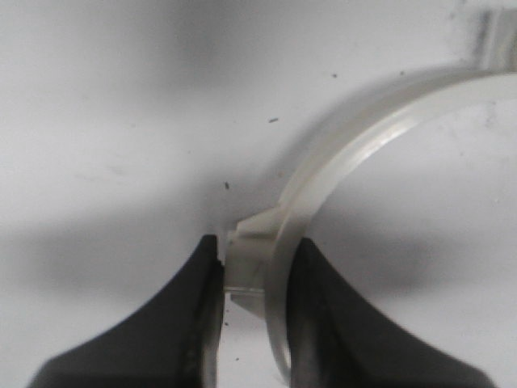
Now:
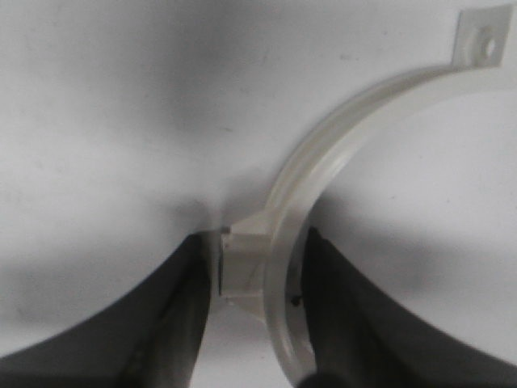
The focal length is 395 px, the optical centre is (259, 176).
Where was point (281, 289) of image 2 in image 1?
moved
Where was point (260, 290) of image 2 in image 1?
moved
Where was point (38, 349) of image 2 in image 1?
on the gripper
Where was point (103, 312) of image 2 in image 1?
on the gripper
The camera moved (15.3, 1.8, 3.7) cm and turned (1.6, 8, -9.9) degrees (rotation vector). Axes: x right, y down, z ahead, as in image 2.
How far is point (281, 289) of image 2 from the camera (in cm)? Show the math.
Same point in image 1: it moved, so can't triangulate
Estimated depth ≈ 11.4 cm
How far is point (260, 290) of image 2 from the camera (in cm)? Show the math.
Same point in image 1: it moved, so can't triangulate
Estimated depth ≈ 11.7 cm
